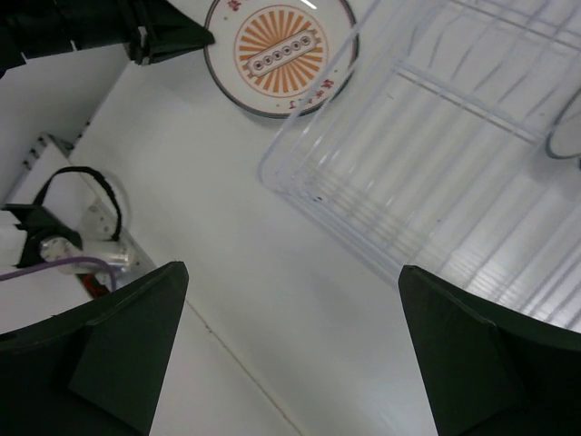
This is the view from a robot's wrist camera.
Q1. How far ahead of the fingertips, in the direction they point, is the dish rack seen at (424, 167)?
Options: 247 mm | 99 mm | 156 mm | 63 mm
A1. 247 mm

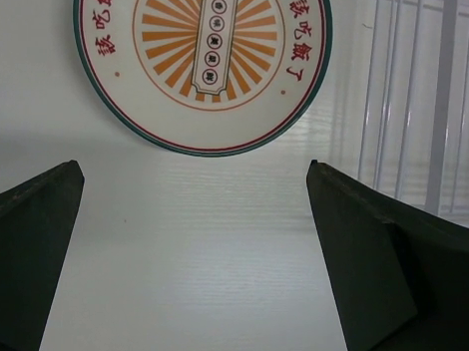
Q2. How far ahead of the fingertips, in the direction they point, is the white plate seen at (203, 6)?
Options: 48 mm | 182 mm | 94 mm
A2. 182 mm

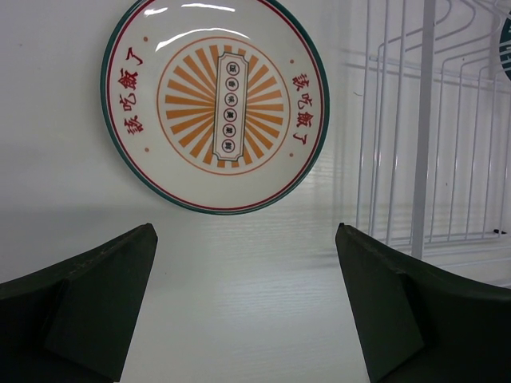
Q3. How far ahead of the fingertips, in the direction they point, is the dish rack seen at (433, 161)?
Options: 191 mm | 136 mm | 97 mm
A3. 191 mm

